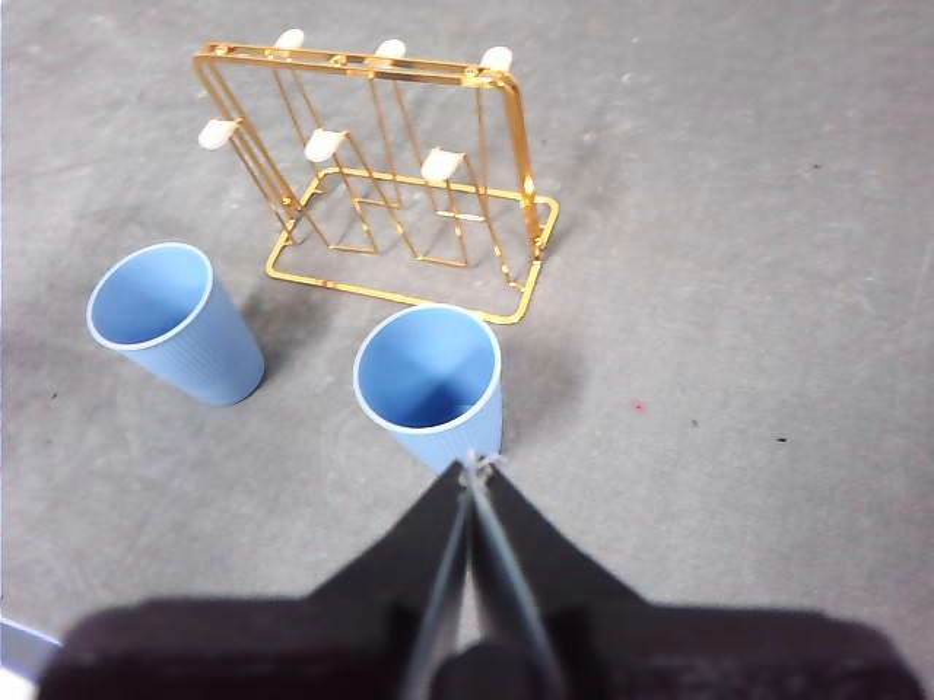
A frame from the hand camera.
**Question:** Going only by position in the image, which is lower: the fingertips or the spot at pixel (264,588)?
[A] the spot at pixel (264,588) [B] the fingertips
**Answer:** A

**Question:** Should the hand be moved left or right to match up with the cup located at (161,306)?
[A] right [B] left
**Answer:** B

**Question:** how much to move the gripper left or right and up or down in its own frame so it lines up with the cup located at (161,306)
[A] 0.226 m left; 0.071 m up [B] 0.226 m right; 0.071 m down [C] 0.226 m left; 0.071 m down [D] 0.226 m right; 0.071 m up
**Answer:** C

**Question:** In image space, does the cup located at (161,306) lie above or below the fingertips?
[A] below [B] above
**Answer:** B

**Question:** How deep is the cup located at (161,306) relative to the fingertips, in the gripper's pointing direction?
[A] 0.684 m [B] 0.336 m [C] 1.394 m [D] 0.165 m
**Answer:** B

